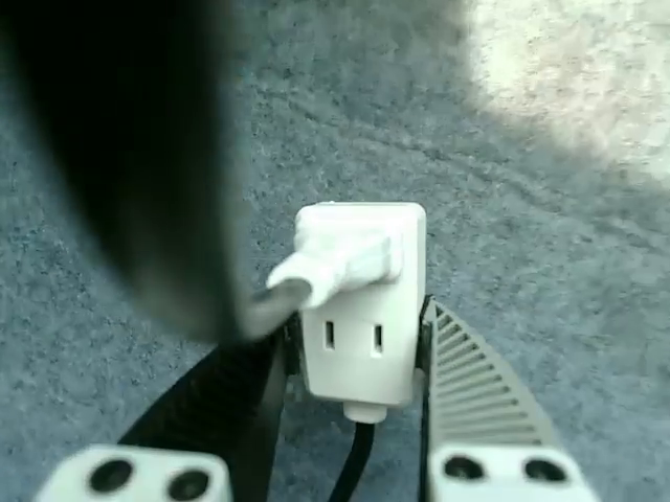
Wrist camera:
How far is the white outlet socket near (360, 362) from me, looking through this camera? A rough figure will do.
roughly 12 centimeters
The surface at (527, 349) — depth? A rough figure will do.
roughly 16 centimeters
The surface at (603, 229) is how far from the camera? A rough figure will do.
roughly 15 centimeters
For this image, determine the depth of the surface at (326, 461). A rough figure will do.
roughly 17 centimeters
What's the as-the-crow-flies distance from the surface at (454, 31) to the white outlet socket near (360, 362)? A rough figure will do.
roughly 11 centimeters
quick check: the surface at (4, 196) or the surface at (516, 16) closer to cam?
the surface at (516, 16)
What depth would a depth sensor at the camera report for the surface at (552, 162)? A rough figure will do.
roughly 15 centimeters
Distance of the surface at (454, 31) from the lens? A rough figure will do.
roughly 15 centimeters
